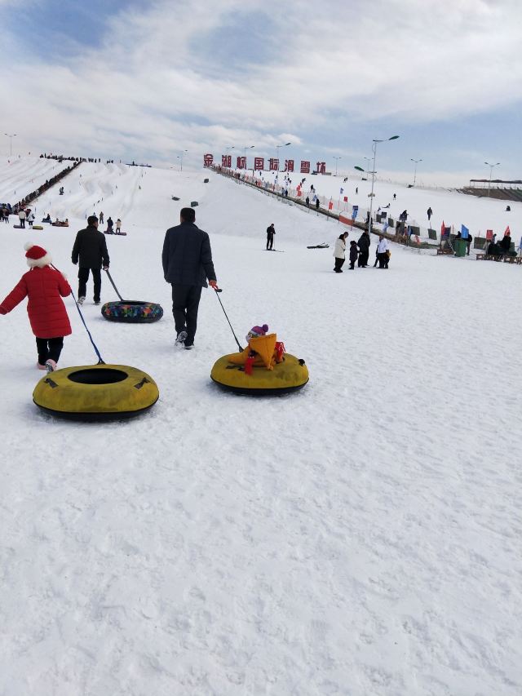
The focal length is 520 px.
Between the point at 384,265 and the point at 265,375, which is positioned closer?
the point at 265,375

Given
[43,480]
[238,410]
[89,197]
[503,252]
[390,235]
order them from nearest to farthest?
[43,480] → [238,410] → [503,252] → [390,235] → [89,197]

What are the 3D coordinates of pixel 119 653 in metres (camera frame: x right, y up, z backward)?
(-0.59, -1.27, -2.17)

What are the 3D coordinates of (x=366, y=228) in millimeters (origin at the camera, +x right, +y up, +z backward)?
(7381, 8321, -36625)

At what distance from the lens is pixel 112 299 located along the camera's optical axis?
11.1 metres

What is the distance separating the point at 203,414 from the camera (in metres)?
4.89

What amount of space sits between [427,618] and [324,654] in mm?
549

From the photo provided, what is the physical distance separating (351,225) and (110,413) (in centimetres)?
3631

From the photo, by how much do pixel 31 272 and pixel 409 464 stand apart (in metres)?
4.20

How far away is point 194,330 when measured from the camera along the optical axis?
23.1 feet

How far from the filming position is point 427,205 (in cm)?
5216

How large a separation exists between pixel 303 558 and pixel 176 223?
161 ft

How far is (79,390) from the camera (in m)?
4.47

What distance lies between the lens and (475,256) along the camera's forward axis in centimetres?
2850

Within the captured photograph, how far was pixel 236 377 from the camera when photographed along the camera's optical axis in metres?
5.34

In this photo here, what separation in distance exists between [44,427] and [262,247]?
90.8ft

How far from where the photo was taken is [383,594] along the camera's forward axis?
2570 millimetres

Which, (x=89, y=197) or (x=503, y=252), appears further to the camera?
(x=89, y=197)

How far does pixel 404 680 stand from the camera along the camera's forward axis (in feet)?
6.88

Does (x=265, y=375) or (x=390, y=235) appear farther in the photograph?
(x=390, y=235)

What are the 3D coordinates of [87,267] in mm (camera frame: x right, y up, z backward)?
(-3162, 1473, -9562)

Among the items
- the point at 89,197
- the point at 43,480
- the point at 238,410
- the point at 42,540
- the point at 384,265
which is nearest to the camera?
the point at 42,540

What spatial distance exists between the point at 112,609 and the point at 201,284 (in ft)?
15.6
